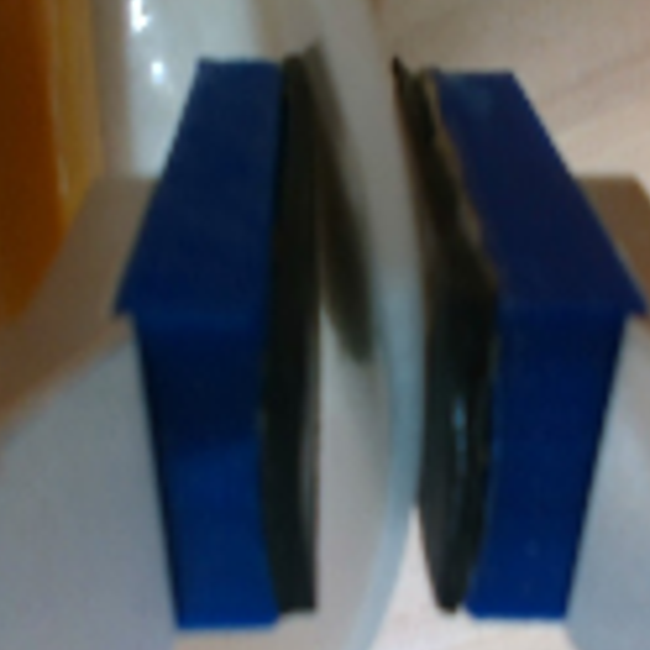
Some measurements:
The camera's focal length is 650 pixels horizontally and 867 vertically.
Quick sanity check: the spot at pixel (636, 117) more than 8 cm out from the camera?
Yes

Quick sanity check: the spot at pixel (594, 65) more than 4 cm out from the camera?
Yes

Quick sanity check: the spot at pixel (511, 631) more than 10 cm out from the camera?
Yes

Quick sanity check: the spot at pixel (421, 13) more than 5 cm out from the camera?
Yes

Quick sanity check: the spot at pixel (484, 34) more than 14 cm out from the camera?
No

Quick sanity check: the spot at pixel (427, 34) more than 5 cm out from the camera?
Yes

